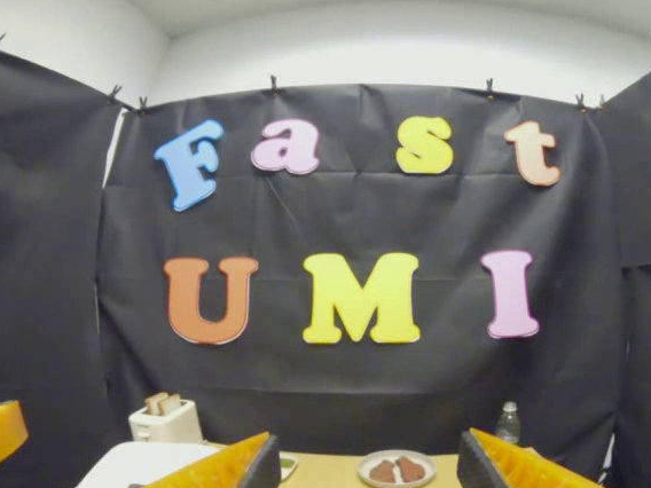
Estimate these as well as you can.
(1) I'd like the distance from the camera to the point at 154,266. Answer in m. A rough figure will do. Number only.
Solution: 1.13
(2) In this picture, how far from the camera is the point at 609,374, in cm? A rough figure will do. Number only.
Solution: 92
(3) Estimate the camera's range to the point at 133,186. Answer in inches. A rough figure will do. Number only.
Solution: 46
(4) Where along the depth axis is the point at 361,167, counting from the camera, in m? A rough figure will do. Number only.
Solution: 1.26
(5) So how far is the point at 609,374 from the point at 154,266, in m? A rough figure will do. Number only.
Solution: 1.61
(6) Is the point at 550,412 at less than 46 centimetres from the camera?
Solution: No.
